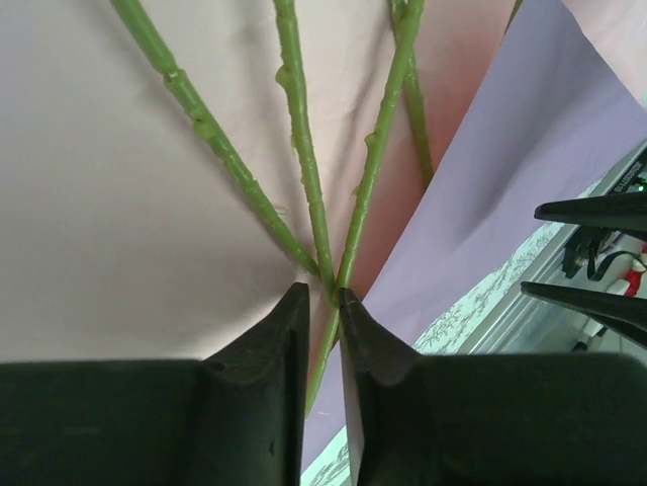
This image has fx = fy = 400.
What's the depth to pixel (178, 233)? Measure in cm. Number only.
11.1
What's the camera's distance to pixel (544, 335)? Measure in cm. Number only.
51.7
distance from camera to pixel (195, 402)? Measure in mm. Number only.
33
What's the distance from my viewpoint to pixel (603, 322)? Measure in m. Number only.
0.168
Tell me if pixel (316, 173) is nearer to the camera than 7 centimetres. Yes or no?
No.
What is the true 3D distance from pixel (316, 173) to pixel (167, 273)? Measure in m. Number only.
0.054
